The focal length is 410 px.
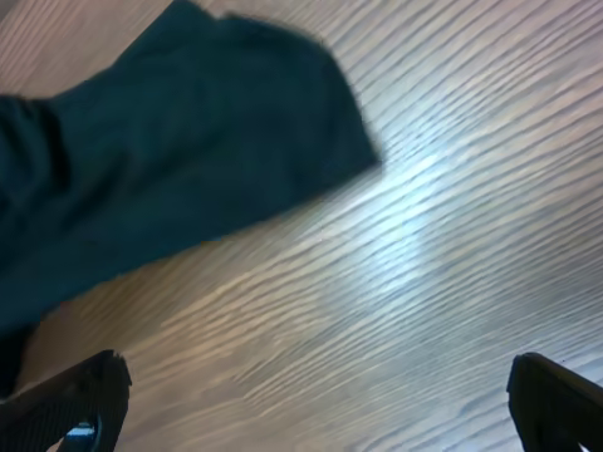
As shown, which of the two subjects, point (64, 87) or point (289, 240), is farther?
point (64, 87)

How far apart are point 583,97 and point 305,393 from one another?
291mm

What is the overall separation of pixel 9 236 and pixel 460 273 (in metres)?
0.43

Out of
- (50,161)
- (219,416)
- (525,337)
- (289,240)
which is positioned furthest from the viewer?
(50,161)

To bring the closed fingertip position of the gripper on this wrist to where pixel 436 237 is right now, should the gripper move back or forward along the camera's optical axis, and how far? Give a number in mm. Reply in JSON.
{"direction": "forward", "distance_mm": 189}

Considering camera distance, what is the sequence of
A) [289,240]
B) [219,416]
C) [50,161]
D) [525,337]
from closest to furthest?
[525,337]
[289,240]
[219,416]
[50,161]

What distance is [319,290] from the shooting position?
32.2cm

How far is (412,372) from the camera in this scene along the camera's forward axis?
0.30 m

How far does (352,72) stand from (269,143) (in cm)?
8.4

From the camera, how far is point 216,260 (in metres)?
0.36

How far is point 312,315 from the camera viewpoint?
0.33m

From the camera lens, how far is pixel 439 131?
0.28 meters

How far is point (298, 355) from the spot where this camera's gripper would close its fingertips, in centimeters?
25.0

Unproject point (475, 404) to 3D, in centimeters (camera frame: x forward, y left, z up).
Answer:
(28.1, -12.3, -12.6)

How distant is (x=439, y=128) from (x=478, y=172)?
0.132 ft

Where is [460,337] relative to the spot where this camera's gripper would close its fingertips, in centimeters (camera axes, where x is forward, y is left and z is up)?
(18.7, -10.8, -4.4)

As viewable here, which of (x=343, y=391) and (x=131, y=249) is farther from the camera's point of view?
(x=131, y=249)

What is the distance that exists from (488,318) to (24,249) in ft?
1.42

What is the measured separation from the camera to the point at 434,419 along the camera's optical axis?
0.29 metres

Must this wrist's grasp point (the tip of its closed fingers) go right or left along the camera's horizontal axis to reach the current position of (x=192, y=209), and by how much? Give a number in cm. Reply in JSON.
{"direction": "left", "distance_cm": 9.8}

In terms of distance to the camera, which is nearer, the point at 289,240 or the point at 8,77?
the point at 289,240

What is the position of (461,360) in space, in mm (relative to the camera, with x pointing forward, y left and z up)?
(283, -113, -95)

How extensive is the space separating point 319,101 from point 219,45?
0.10 meters

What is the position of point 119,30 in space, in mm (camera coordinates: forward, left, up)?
(386, 170, 183)

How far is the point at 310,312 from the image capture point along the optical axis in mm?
327

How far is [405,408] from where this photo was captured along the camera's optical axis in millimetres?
301

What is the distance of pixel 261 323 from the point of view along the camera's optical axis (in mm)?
346
